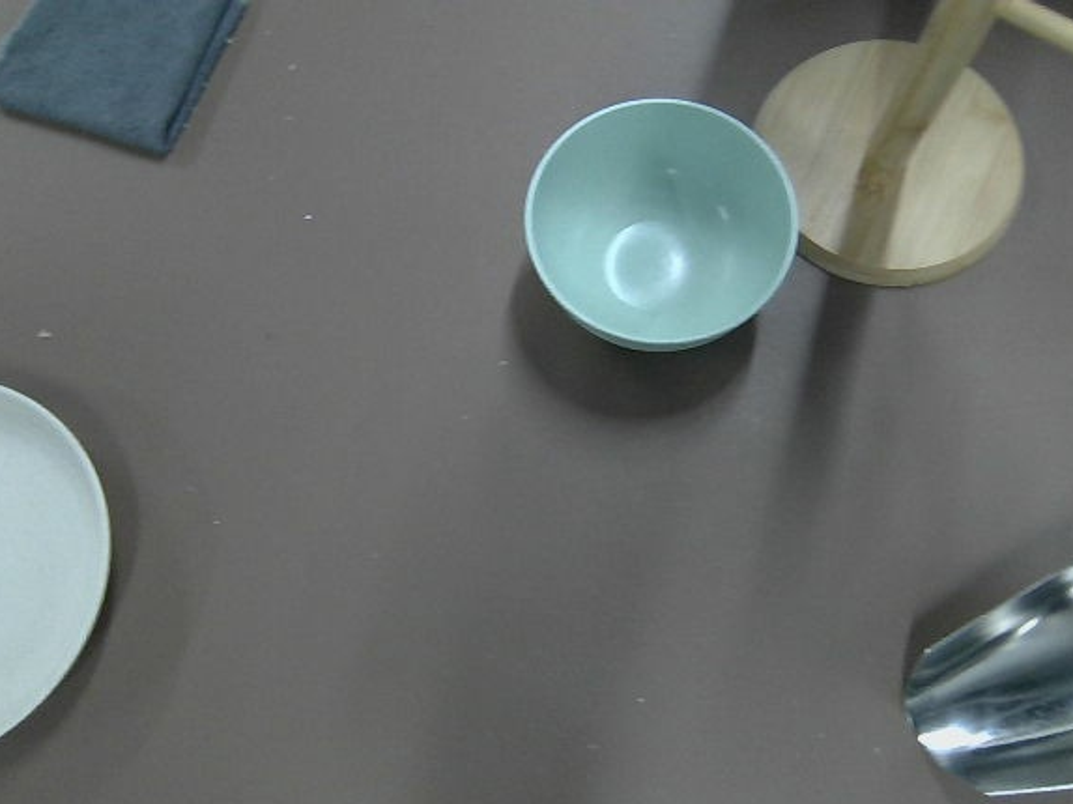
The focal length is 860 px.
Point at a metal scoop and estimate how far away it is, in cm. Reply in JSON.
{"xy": [1032, 700], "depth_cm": 39.5}
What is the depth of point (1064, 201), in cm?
47.6
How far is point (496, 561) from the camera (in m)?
0.442
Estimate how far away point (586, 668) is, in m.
0.427
